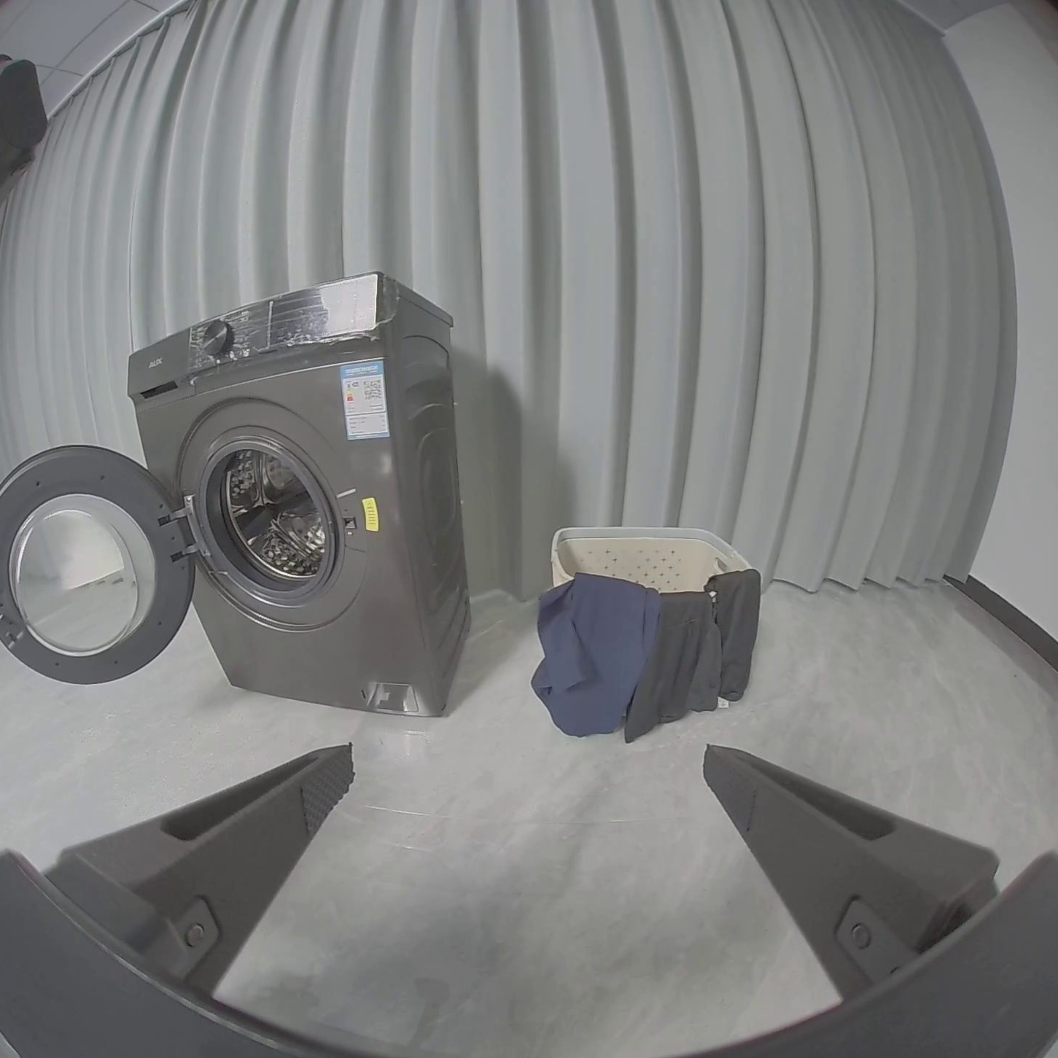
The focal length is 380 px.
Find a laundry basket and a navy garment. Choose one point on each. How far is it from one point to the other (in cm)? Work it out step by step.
Laundry basket: pixel (656, 558), depth ≈ 88.0 cm
Navy garment: pixel (598, 624), depth ≈ 63.5 cm
Offset across the image ≈ 22.6 cm
Depth offset = 88.0 - 63.5 = 24.5 cm
Total distance = sqrt(offset across the image^2 + depth offset^2) = sqrt(22.6^2 + 24.5^2) = 33.3 cm
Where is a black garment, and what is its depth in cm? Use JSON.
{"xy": [680, 682], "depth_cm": 66.4}
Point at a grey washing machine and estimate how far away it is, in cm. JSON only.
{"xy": [296, 496], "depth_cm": 85.8}
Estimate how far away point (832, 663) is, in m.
0.873
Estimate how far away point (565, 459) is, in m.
1.121
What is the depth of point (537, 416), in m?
1.009
